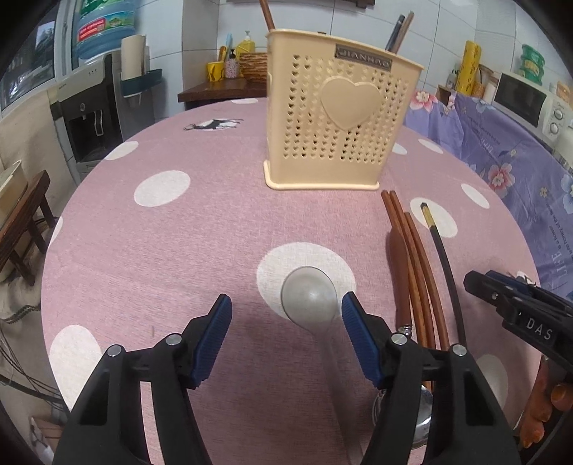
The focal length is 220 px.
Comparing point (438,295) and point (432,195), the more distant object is point (432,195).
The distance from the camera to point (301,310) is 5 inches.
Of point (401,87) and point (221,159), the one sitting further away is point (221,159).
